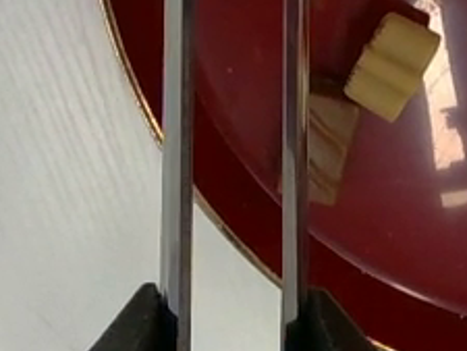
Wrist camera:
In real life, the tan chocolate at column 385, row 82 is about 2.6 cm long.
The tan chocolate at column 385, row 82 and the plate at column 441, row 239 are 6.5 cm apart.
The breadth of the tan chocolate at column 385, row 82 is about 1.8 cm.
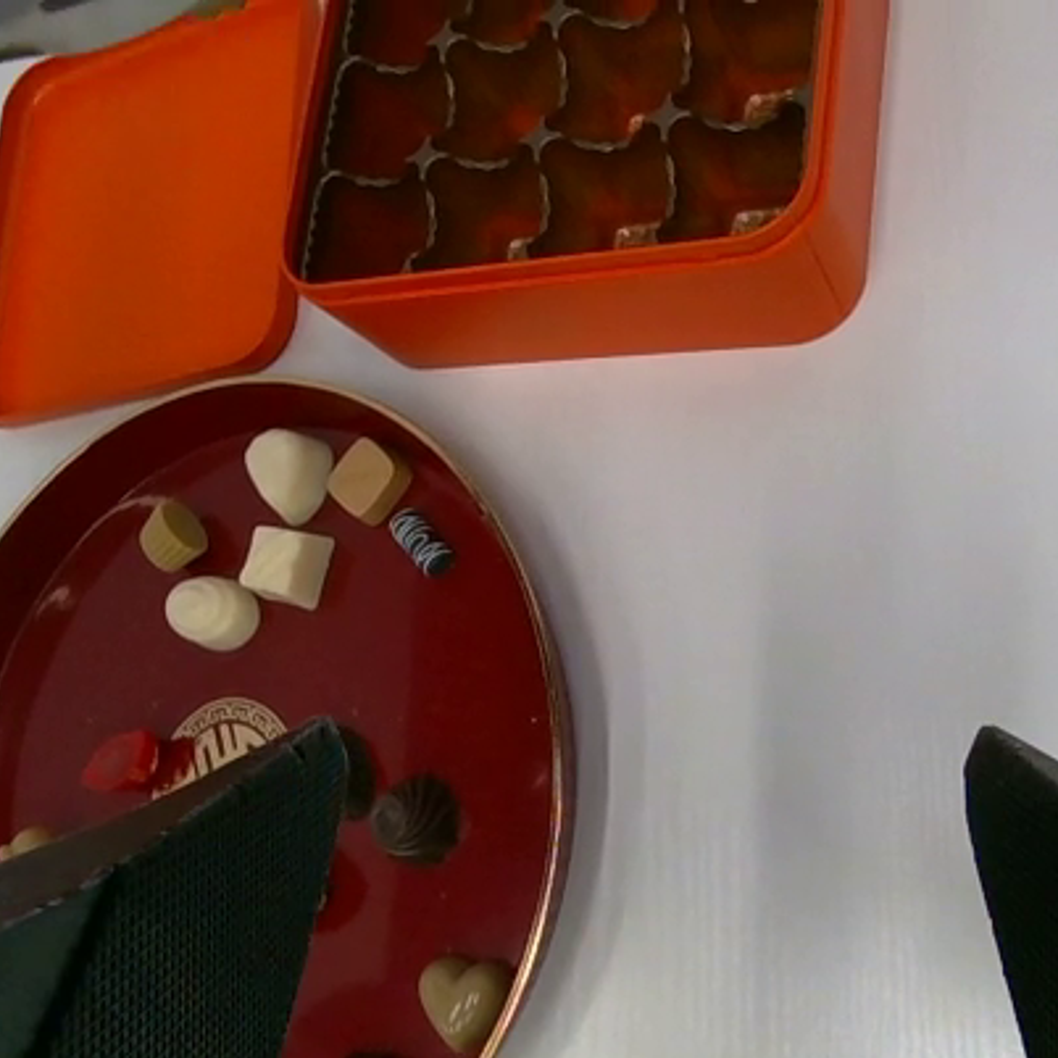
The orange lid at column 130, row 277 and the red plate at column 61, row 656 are 17.0 cm apart.
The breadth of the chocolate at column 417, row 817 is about 2.7 cm.
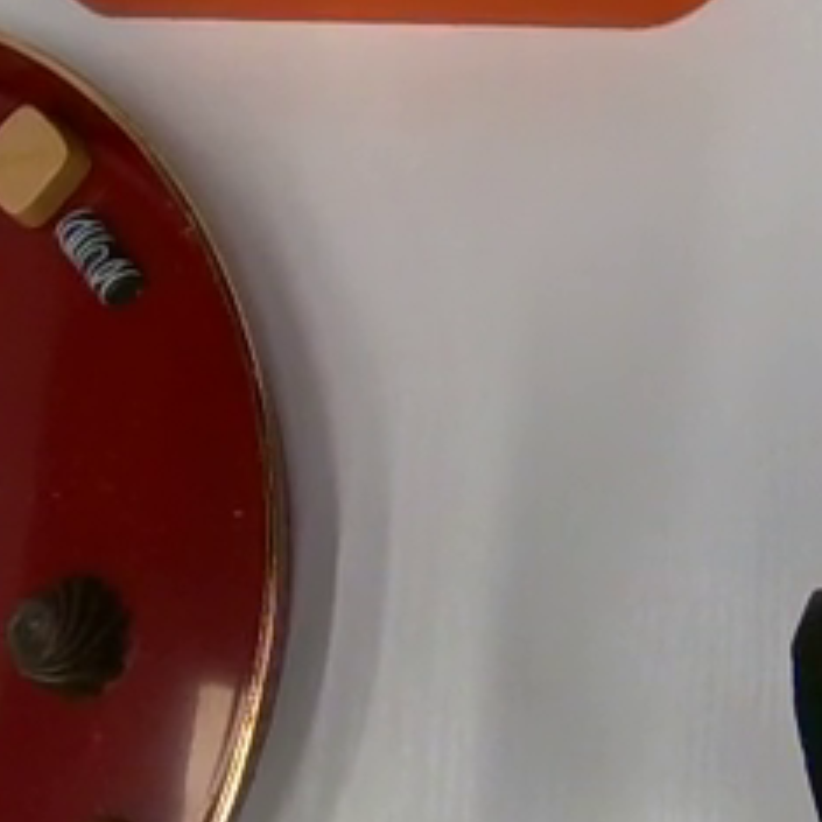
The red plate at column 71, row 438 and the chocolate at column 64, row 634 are 5.3 cm apart.
